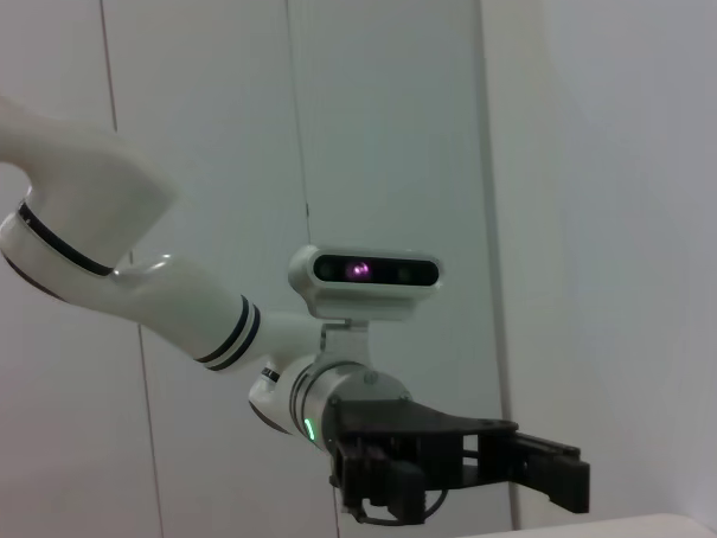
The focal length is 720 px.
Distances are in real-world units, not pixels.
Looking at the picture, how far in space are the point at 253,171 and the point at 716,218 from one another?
2.401 ft

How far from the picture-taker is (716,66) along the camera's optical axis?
0.60 meters

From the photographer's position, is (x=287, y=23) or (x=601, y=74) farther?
(x=287, y=23)

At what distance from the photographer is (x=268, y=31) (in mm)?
1146

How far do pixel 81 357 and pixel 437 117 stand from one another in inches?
27.58

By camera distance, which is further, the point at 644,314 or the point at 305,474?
the point at 305,474

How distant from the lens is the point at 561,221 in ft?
3.08

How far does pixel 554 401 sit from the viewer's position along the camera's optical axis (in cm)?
102.4

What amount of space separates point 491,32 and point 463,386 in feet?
1.89

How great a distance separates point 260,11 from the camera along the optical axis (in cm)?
114.2

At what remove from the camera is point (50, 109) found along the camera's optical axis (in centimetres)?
115.0

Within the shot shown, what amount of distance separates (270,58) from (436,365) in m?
0.57

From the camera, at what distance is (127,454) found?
47.32 inches

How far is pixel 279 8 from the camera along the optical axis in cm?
114.4

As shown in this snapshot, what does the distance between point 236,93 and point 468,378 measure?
1.983 feet

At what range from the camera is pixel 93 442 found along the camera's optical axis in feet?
3.93

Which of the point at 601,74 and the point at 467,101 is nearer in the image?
the point at 601,74

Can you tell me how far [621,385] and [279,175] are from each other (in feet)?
2.03

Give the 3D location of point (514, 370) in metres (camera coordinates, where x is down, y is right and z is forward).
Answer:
(0.165, 0.255, 1.168)

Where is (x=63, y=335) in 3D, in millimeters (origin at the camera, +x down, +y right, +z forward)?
(108, -477, 1181)

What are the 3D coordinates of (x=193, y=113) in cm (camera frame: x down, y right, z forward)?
(-24.8, -26.2, 115.2)
